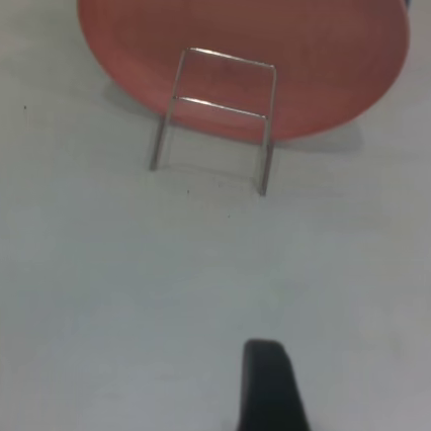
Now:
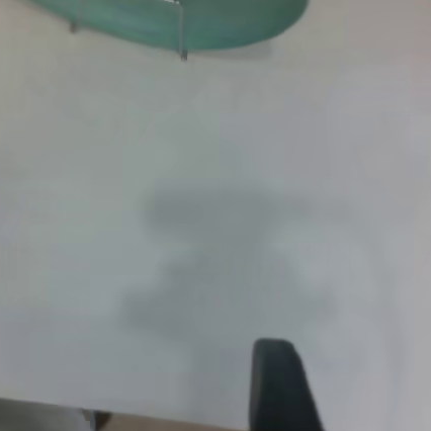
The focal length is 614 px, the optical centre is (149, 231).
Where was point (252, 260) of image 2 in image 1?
[351, 412]
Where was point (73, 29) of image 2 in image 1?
[153, 165]
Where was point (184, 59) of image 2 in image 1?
[263, 193]
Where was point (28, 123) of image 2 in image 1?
[101, 253]
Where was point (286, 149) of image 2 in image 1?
[380, 285]
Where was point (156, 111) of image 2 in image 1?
[234, 243]
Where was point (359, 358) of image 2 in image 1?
out of view
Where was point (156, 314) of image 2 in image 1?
out of view
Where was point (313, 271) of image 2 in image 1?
[426, 429]
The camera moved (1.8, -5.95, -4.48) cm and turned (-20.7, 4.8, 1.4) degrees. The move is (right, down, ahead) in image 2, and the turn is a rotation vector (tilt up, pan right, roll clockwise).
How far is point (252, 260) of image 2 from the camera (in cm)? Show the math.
Same point in image 1: (351, 412)
Lens distortion: small
With the camera's turn undone = (351, 412) rotated by (20.7, -4.8, -1.4) degrees = (290, 179)
Disparity in y = 179 - 260 = -81 px
Pixels from centre = 179 - 231 = -52 px
Depth = (focal length * move down - pixels from centre * move ahead) / disparity = (614 * (-5.95) - (-52) * (-4.48)) / (-81) = (-3653.3 - 232.96) / (-81) = -3886.26 / (-81) = 48.0 cm
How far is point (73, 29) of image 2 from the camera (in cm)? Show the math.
Same point in image 1: (153, 165)
Lens distortion: small
With the camera's turn undone = (153, 165) rotated by (20.7, -4.8, -1.4) degrees = (94, -80)
Disparity in y = -80 - 29 = -109 px
Pixels from centre = -80 - 231 = -311 px
Depth = (focal length * move down - pixels from centre * move ahead) / disparity = (614 * (-5.95) - (-311) * (-4.48)) / (-109) = (-3653.3 - 1393.28) / (-109) = -5046.58 / (-109) = 46.3 cm
